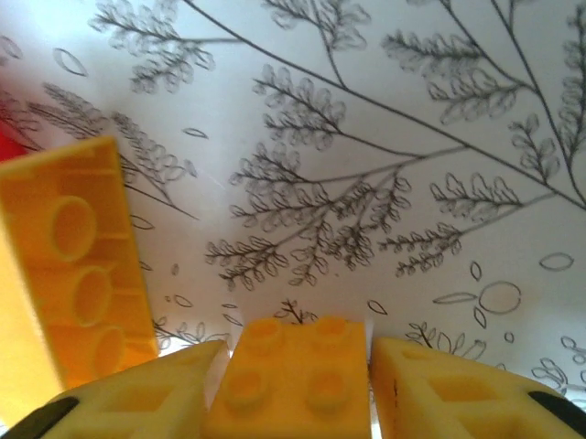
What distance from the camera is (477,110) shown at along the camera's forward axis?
0.067 meters

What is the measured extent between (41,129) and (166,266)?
4.2 centimetres

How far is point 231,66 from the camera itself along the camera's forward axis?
2.75 inches

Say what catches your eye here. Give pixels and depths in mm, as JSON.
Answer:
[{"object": "table", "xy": [412, 110], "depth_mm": 69}, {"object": "orange brick", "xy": [295, 382], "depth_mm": 73}]

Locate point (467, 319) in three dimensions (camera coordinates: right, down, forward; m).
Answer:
(0.041, 0.024, 0.085)

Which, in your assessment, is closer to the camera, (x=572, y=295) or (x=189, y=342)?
(x=572, y=295)

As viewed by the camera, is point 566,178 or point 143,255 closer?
point 566,178

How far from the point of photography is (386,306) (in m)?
0.087

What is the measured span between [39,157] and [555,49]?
9.1cm

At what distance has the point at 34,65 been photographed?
75 millimetres

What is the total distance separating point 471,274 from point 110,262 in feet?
0.270

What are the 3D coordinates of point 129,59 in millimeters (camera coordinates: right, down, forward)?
(-34, -32, 72)

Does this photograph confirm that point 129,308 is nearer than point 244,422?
No

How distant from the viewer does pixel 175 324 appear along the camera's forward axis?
0.098 m

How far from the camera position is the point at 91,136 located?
80 millimetres

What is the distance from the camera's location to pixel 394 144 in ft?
0.235

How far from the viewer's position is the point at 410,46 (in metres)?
0.064

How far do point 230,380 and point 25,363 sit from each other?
37 mm
